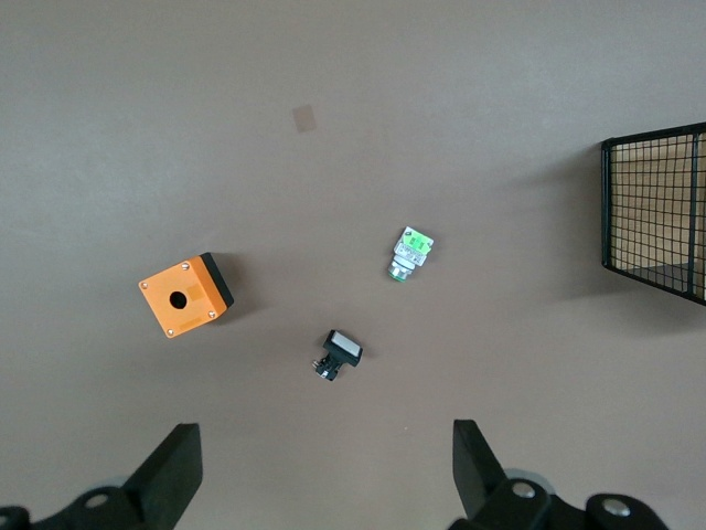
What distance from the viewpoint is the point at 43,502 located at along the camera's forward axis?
2.142 feet

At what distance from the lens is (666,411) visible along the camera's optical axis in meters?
0.58

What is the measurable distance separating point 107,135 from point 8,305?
281 millimetres

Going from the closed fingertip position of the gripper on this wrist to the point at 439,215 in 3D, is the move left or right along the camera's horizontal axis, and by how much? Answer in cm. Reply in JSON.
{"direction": "right", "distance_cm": 11.4}

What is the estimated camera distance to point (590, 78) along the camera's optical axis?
49.4cm

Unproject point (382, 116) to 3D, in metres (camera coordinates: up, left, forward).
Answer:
(0.184, -0.031, 0.513)

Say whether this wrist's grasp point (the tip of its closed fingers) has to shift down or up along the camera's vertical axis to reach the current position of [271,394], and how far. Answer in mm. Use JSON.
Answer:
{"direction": "down", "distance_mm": 113}

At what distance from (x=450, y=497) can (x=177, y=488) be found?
0.59 meters

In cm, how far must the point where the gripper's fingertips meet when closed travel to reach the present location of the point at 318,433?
47.8

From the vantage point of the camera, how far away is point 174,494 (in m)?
0.13

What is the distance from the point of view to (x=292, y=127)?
520 mm

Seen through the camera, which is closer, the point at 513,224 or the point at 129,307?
the point at 513,224

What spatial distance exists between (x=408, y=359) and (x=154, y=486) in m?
0.48

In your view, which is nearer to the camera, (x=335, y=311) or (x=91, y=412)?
(x=335, y=311)

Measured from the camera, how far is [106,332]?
58.9 cm

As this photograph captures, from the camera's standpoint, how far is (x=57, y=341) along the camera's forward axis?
0.59m

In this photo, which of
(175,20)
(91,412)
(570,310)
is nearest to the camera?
(175,20)

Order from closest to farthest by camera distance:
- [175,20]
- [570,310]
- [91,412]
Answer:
[175,20] < [570,310] < [91,412]

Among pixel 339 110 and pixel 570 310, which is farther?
pixel 570 310

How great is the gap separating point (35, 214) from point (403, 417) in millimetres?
563

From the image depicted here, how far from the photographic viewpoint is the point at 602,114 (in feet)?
1.65

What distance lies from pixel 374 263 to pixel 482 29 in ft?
0.99

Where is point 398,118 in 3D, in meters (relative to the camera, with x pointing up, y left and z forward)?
(0.181, -0.051, 0.513)

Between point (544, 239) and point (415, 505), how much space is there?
42.5 centimetres

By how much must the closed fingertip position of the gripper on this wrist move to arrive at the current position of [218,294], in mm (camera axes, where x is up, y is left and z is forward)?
(32, 160, 364)

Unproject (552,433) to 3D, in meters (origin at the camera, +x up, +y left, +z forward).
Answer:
(-0.229, -0.274, 0.594)

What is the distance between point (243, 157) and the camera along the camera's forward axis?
53.0cm
